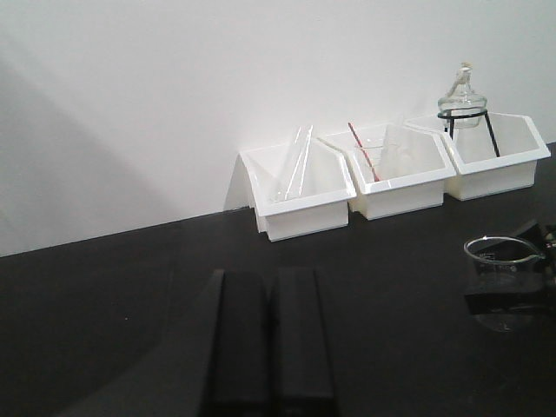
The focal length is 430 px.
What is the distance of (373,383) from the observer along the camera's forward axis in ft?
1.161

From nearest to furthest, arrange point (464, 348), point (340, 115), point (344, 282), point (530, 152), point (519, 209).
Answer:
point (464, 348) < point (344, 282) < point (519, 209) < point (530, 152) < point (340, 115)

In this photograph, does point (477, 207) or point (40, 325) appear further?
point (477, 207)

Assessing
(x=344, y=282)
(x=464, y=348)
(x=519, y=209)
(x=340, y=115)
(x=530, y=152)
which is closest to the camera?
(x=464, y=348)

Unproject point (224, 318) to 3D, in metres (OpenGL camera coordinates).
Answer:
(-0.009, -0.028, -0.092)

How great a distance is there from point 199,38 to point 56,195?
38.7 cm

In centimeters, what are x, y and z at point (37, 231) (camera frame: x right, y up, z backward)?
(-43.0, -7.9, -80.6)

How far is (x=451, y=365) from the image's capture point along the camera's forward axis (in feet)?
1.184

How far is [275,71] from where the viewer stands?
801 millimetres

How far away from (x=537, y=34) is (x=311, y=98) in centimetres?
49.6

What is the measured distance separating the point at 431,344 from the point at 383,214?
311mm

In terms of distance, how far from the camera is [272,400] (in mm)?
73

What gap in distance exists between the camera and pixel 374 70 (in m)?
0.835

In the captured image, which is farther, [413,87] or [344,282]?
[413,87]

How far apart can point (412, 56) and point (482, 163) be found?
28.7 centimetres

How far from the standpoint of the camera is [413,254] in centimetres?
55.1

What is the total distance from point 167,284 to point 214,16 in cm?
46.8

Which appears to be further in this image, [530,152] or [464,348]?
[530,152]

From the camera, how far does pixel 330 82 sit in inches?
32.48

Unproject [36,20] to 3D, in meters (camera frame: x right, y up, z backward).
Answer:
(-0.384, 0.280, -0.716)

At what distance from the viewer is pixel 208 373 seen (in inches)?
2.86

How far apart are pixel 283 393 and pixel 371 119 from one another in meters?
0.831

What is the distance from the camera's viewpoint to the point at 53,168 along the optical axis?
0.783 metres
